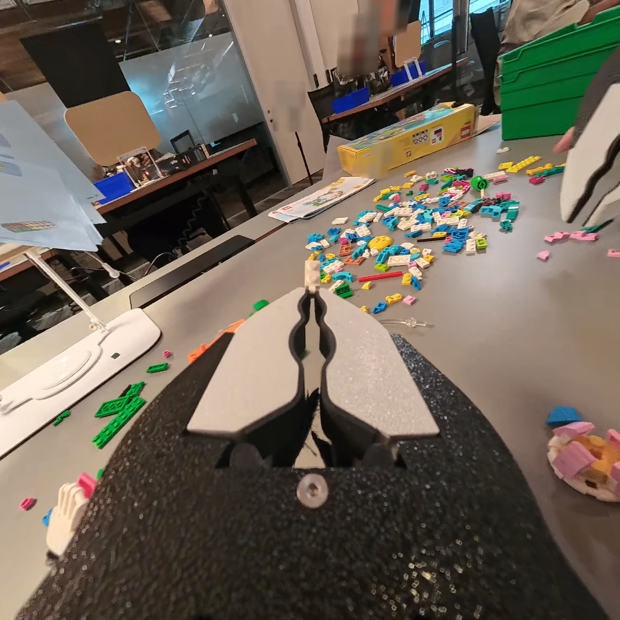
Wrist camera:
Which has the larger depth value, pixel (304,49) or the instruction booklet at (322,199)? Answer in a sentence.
The more distant is pixel (304,49).

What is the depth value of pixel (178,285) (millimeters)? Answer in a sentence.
That's 476 mm.

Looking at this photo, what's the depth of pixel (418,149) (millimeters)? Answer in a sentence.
It's 578 mm away.

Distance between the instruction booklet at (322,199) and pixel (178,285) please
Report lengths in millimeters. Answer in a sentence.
It comes to 345 mm.

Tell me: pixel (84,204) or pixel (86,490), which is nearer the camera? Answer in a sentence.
That would be pixel (86,490).

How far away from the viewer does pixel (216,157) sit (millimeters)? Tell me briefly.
Approximately 1486 mm.

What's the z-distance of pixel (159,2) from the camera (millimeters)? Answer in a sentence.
It's about 2770 mm away.

